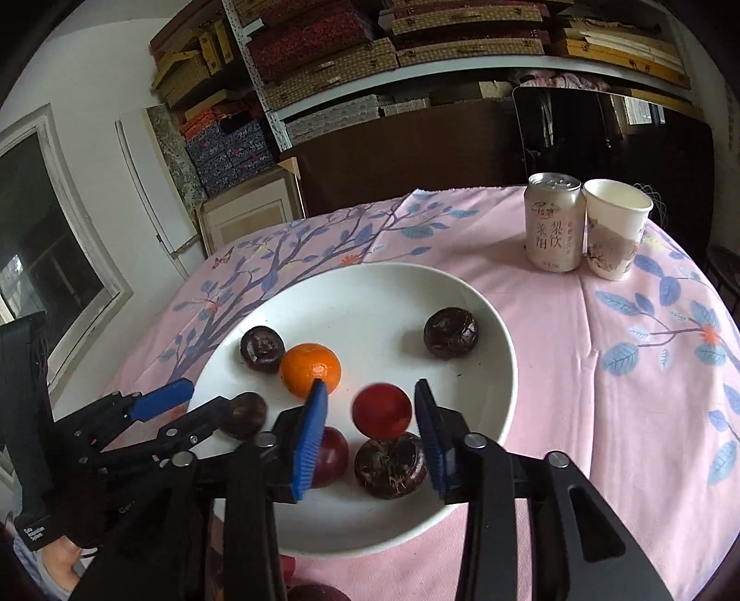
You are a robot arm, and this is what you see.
What depth does the camera see the orange tangerine seen at 311,370 at? [cm]
Answer:
18.7
Let me know the depth of the white plate seen at 486,324. [cm]
Answer:
19.0
Is pixel 452,490 less than 10 centimetres out from the lens? Return a boolean.
Answer:
True
Is the pink tablecloth seen at 601,347 nearer the camera than pixel 380,150, or is it the reverse?
Answer:
pink tablecloth seen at 601,347
Between pixel 345,81 and pixel 175,185, which is at greater depth?
Answer:
pixel 175,185
Between the pink tablecloth seen at 601,347 and the white plate seen at 486,324, how far is it? [cm]
Answer:
9.9
